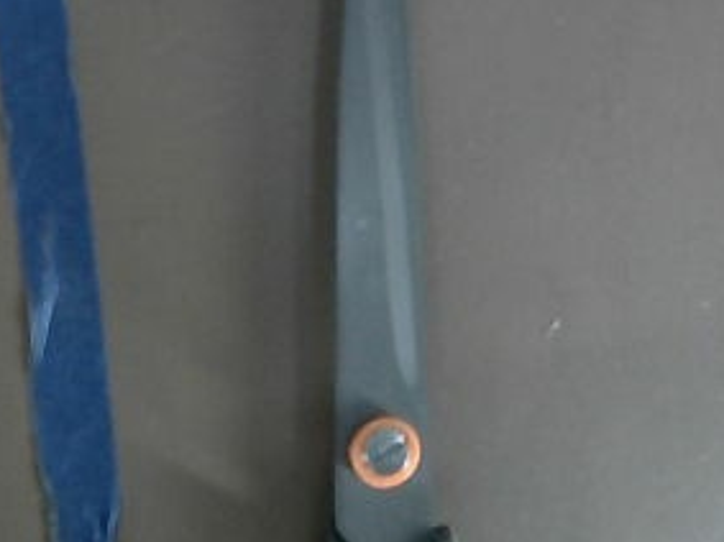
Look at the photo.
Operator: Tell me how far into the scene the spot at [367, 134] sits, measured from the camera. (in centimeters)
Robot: about 17 cm
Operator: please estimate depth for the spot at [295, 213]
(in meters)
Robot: about 0.17 m
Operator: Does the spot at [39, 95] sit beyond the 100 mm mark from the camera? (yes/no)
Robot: yes
